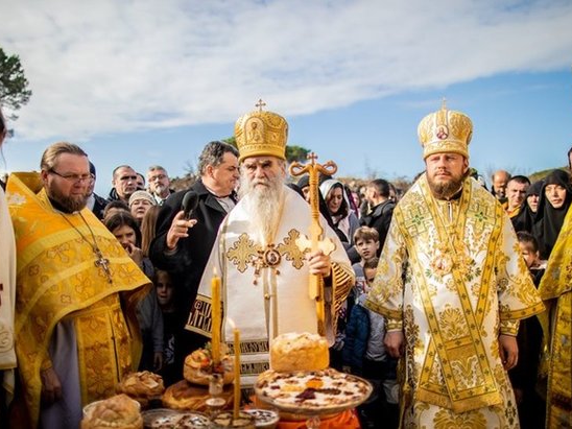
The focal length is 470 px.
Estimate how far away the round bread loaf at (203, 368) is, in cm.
248.8
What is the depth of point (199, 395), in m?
2.39
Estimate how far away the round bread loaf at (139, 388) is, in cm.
245.5
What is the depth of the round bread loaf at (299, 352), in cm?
229.9
